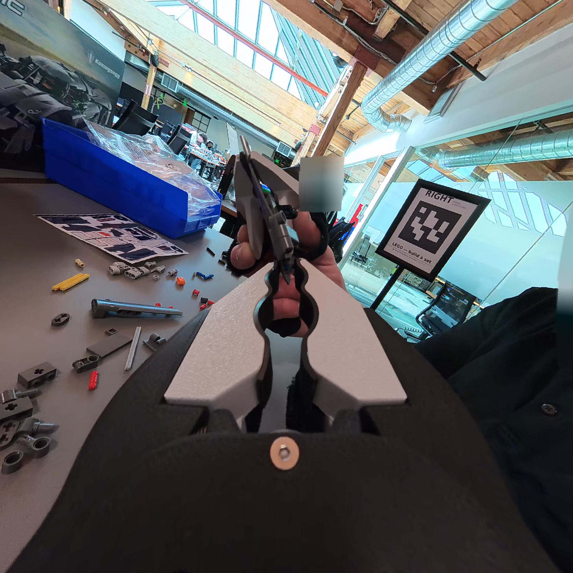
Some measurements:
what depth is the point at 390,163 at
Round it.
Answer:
Its depth is about 16 feet.
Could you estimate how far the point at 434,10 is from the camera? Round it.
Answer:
Depth: 9 feet.
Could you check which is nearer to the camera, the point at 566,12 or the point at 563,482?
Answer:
The point at 563,482.
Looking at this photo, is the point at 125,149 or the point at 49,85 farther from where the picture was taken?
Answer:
The point at 125,149, by depth.
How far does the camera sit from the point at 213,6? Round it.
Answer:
Depth: 15 feet.
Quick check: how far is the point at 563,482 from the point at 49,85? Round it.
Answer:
3 feet
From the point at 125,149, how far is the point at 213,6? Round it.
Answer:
roughly 21 feet
